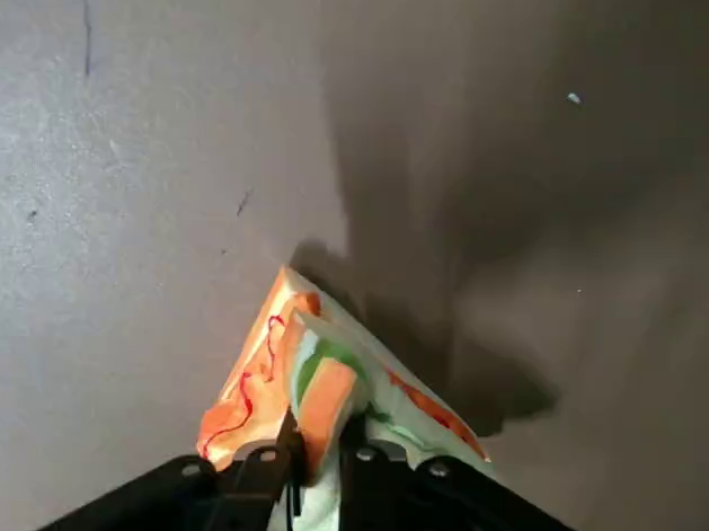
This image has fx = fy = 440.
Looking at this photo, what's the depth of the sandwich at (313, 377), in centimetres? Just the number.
12.6

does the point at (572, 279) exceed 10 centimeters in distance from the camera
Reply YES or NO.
YES

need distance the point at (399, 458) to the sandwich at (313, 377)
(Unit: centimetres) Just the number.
3.2

